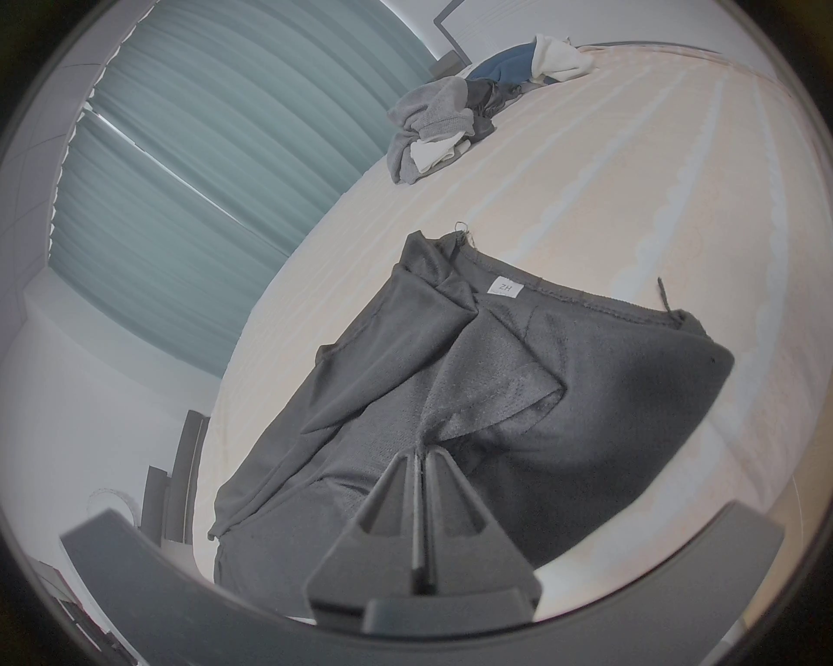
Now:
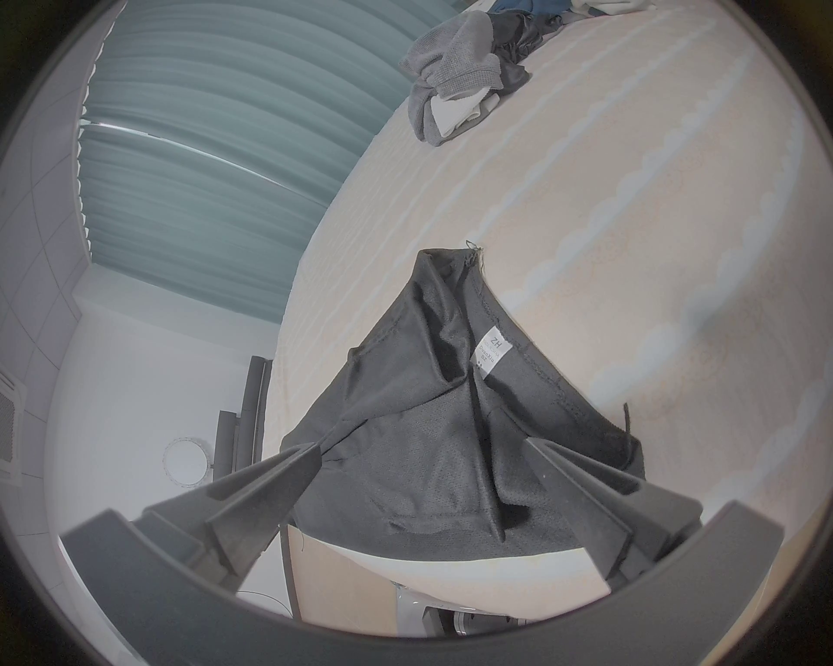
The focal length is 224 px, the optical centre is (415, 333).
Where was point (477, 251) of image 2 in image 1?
[465, 234]
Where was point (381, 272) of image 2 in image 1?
[355, 282]
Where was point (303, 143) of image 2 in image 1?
[275, 192]
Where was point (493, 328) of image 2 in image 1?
[499, 278]
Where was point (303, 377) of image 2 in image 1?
[249, 414]
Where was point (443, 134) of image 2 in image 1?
[420, 170]
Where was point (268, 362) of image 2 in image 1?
[206, 418]
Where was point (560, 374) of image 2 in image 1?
[579, 292]
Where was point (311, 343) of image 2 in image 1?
[262, 375]
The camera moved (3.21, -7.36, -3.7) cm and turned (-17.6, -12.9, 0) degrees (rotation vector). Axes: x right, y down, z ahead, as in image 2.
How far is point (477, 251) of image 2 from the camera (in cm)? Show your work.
Match in image 1: (465, 234)
Lens distortion: small
With the camera's turn undone = (465, 234) rotated by (17.6, 12.9, 0) degrees = (542, 119)
Shift in y = 119 − 251 = -132 px
Pixels from centre = 119 − 333 = -214 px
Depth = (focal length × move down − pixels from centre × move ahead) / shift = (224 × (-7.36) − (-214) × (-3.7)) / (-132) = (-1648.64 − 791.8) / (-132) = -2440.44 / (-132) = 18.5 cm
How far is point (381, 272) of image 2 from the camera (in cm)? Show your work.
Match in image 1: (355, 282)
Lens distortion: small
With the camera's turn undone = (355, 282) rotated by (17.6, 12.9, 0) degrees = (403, 205)
Shift in y = 205 − 272 = -67 px
Pixels from centre = 205 − 333 = -128 px
Depth = (focal length × move down − pixels from centre × move ahead) / shift = (224 × (-7.36) − (-128) × (-3.7)) / (-67) = (-1648.64 − 473.6) / (-67) = -2122.24 / (-67) = 31.7 cm
